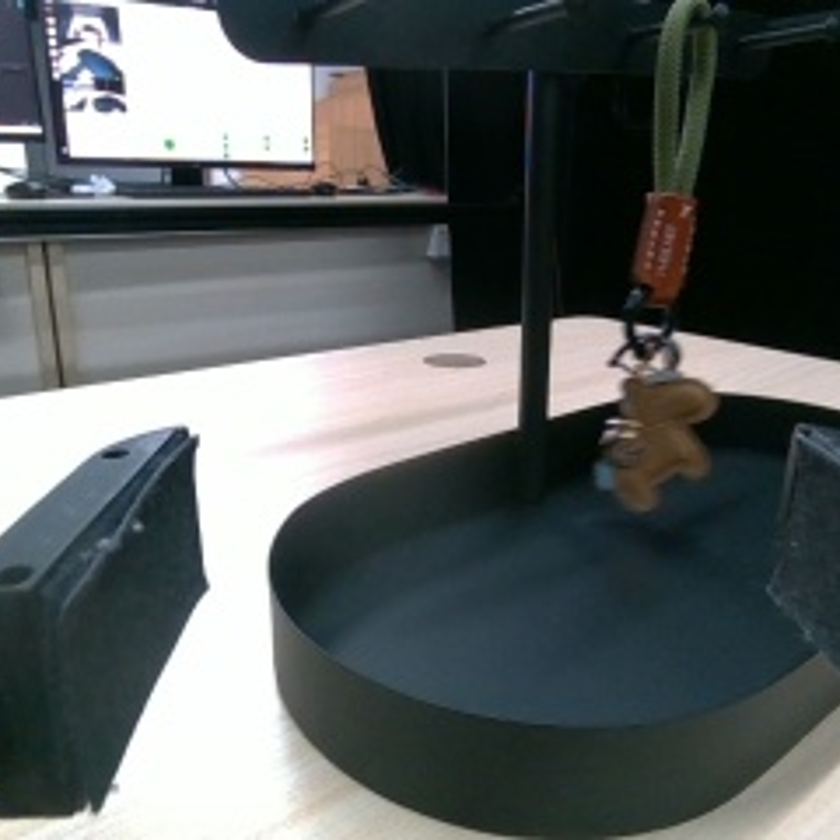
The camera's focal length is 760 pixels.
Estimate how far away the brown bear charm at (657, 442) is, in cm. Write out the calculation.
Real span ~ 5.6 cm
Opposite edges: (650, 508), (665, 372)
Apparent span = sqrt((665 - 650)**2 + (508 - 372)**2) = 137 px
Depth = focal length * real span / apparent span = 760 * 5.6 / 137 = 31.1 cm
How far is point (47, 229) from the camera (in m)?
1.28
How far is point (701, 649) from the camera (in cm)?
22.7
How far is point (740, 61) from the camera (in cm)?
29.6
